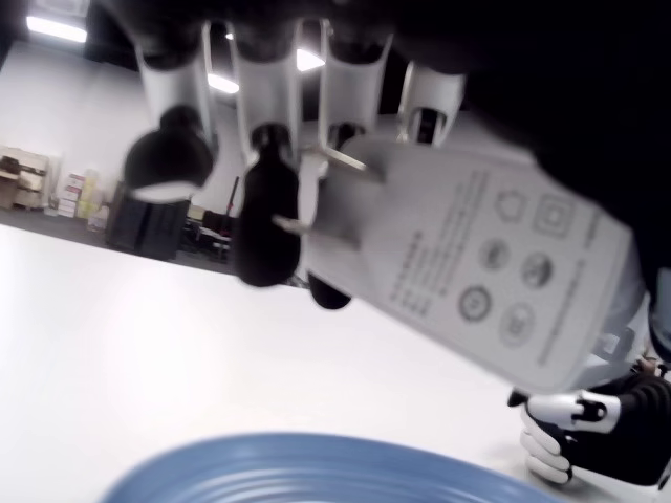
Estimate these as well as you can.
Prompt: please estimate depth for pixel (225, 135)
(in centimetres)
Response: Approx. 443.0 cm.

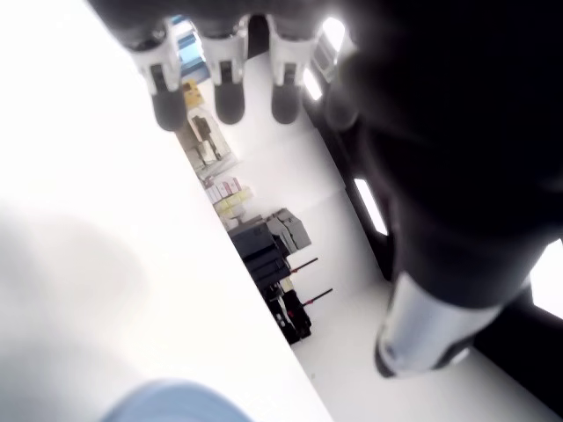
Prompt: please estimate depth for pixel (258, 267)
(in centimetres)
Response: Approx. 364.2 cm.

